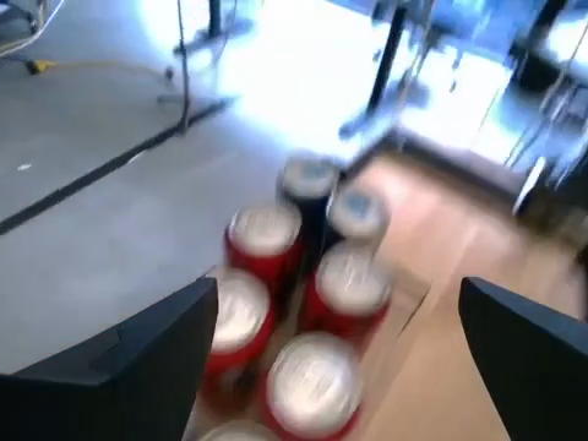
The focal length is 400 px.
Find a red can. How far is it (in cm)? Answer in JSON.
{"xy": [262, 240], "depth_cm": 29.9}
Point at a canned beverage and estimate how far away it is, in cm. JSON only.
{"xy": [311, 391], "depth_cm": 23.2}
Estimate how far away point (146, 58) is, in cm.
266.5
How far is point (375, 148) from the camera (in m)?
0.826
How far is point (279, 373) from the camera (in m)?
0.235
